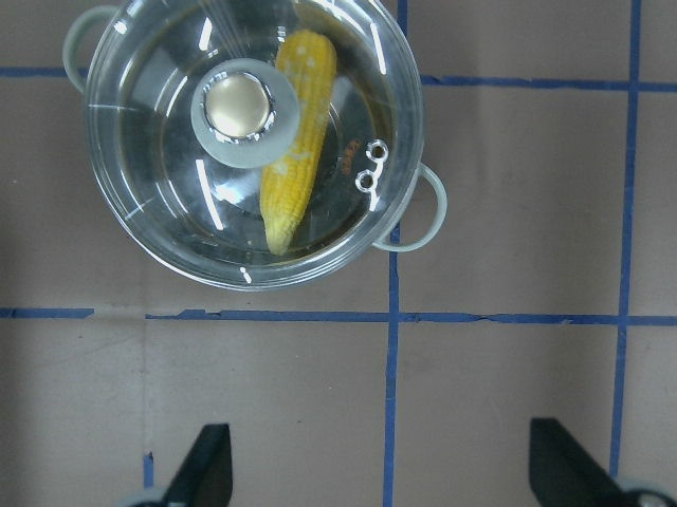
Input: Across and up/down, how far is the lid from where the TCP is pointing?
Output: Left 0.064 metres, up 0.121 metres.
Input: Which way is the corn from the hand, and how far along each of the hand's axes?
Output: Left 0.039 metres, up 0.192 metres, forward 0.245 metres.
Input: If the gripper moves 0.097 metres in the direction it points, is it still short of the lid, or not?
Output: Yes.
